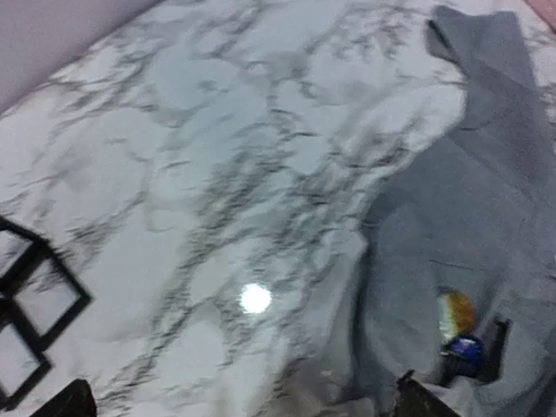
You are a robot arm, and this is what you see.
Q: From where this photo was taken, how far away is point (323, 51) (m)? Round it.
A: 0.37 metres.
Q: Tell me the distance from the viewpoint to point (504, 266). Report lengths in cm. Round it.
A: 29 centimetres.
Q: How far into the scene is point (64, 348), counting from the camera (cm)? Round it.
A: 28 centimetres.
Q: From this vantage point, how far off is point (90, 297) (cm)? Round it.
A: 29 centimetres.
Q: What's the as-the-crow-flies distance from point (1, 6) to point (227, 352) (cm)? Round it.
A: 38 centimetres.
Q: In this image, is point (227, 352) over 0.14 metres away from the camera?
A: Yes.
